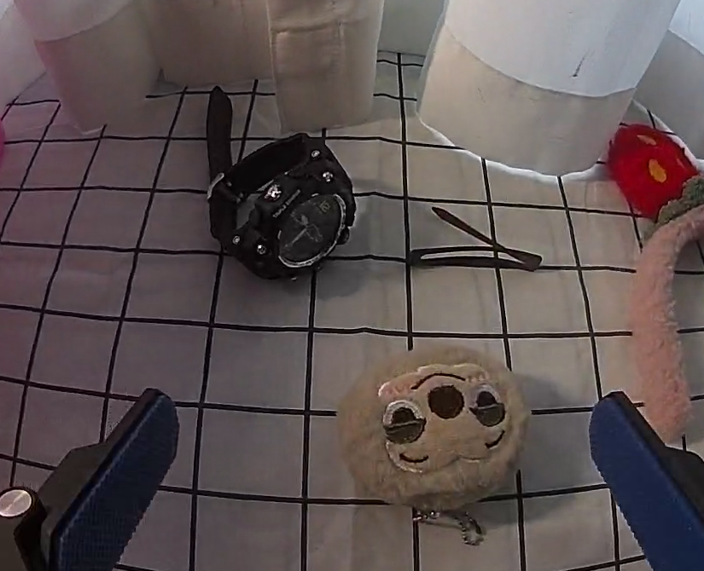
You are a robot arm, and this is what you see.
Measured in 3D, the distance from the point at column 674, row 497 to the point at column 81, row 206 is 12 in.
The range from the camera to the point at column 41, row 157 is 11 in.
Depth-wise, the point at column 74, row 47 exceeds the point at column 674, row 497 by 7 in.
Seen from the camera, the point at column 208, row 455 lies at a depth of 8 in.
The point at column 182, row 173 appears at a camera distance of 11 in.
